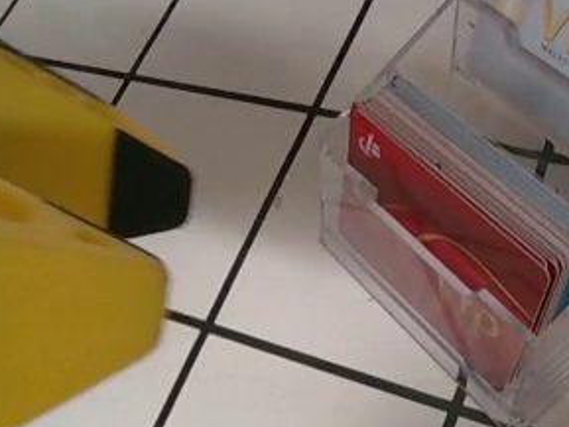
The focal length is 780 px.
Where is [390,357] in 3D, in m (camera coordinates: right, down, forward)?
(0.036, 0.049, 0.261)

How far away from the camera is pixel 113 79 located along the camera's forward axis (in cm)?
38.2

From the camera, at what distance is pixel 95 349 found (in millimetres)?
117

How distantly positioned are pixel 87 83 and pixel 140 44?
0.102ft

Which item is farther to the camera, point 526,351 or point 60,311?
point 526,351

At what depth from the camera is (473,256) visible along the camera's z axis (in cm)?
22.1

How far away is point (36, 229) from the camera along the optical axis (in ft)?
0.363

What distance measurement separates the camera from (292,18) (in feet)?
1.180

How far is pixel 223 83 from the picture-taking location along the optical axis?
1.164 feet

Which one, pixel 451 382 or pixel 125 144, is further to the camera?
pixel 451 382

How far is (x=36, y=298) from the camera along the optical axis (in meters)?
0.107

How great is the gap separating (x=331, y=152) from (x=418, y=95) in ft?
0.122

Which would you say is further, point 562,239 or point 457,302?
point 457,302

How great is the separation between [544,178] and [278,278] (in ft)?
0.342

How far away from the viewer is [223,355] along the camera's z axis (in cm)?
28.5

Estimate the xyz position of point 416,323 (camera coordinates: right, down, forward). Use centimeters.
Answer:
(4.5, 3.8, 26.1)

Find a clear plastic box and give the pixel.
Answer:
(568, 246)
